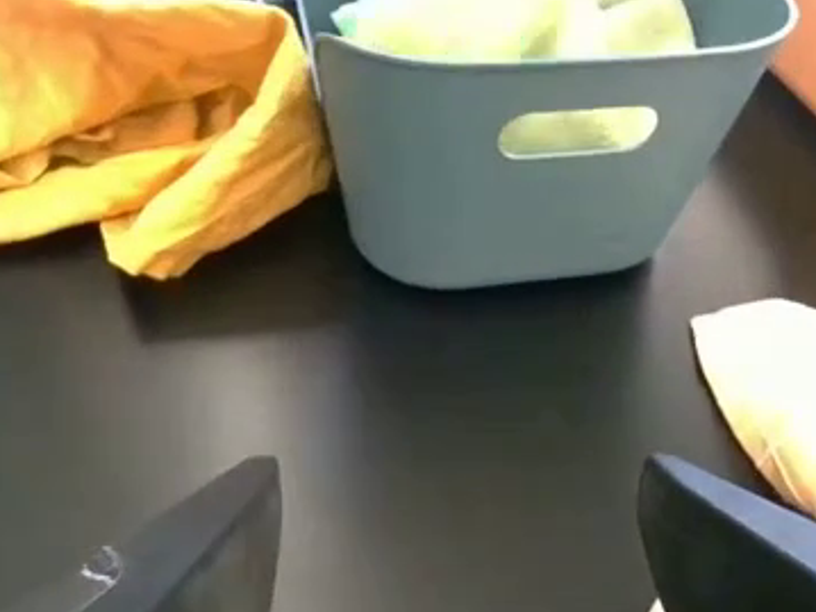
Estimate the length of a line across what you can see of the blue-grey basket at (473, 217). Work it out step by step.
Physical span ≈ 15.7 cm
Edges: (328, 126), (728, 126)
Apparent span = 728 - 328 = 400 px
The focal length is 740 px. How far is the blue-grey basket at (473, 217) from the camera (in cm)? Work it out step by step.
Depth = focal length · physical span / apparent span = 740 · 15.7 / 400 = 29.0 cm
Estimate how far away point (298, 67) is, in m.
0.308
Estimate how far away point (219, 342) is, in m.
0.321
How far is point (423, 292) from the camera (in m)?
0.345
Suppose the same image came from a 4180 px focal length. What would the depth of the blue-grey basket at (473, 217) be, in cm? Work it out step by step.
Depth = focal length · physical span / apparent span = 4180 · 15.7 / 400 = 164.1 cm
